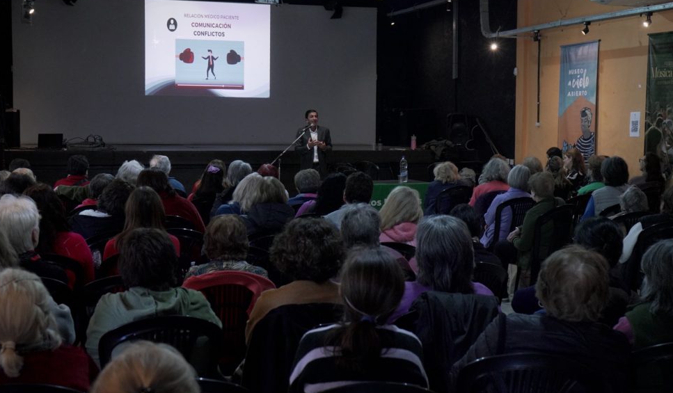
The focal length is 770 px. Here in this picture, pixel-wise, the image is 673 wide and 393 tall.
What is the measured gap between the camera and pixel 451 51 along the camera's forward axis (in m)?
14.4

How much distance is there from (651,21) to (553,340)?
8.36 m

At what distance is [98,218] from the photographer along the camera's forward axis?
484 centimetres

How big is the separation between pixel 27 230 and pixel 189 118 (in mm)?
11127

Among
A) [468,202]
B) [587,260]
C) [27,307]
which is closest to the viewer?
[27,307]

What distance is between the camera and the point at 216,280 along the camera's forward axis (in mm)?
3303

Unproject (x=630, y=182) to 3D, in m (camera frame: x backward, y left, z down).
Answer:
(-8.01, -3.05, -0.14)

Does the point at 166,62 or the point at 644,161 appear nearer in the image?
the point at 644,161

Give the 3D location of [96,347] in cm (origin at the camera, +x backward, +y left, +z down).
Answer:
(-268, 83, 52)

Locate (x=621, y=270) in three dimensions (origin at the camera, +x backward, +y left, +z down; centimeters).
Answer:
(-469, -173, 45)

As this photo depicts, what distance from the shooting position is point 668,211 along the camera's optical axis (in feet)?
15.8

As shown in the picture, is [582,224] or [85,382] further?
[582,224]

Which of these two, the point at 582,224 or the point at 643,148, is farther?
the point at 643,148

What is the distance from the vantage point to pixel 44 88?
44.6 ft

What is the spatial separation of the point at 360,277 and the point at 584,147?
939cm

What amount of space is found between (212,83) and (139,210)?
10148mm

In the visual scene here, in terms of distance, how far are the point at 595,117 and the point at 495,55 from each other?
281cm

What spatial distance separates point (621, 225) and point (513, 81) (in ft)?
26.2

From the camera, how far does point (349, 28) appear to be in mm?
15366

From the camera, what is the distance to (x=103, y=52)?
13.8 m

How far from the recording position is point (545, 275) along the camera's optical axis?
2.44 metres

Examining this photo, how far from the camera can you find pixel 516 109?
12.6 metres

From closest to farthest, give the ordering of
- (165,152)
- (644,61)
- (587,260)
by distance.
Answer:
(587,260), (644,61), (165,152)
